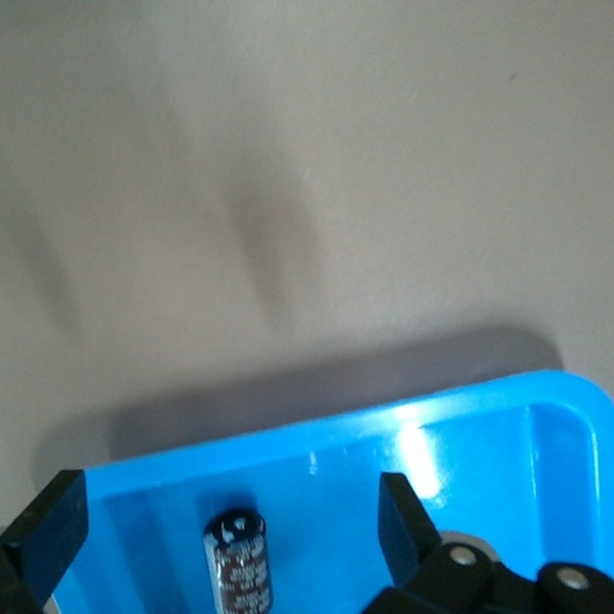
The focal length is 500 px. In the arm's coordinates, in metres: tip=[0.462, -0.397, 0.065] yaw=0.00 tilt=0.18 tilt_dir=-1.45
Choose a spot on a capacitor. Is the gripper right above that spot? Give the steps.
Capacitor: pixel (236, 534)
Going straight down, the gripper lands at: (236, 435)
Error right in the picture ≈ -0.002 m
Error up in the picture ≈ -0.058 m
Picture right, in the arm's axes = (cos(yaw), sin(yaw)) = (cos(0.00), sin(0.00)) = (1.000, 0.000)
Picture up, in the arm's axes = (-sin(yaw), cos(yaw)) = (0.000, 1.000)
Move = error right * picture right + error up * picture up = -0.002 * (1.000, 0.000) + (-0.058) * (0.000, 1.000) = (-0.002, -0.058) m
Target = tip + move = (0.462, -0.397) + (-0.002, -0.058) = (0.460, -0.455) m
Length of the move = sqrt((-0.002)^2 + (-0.058)^2) = 0.058 m
Lined up (within 0.02 m)? 0.058 >= 0.02, so no
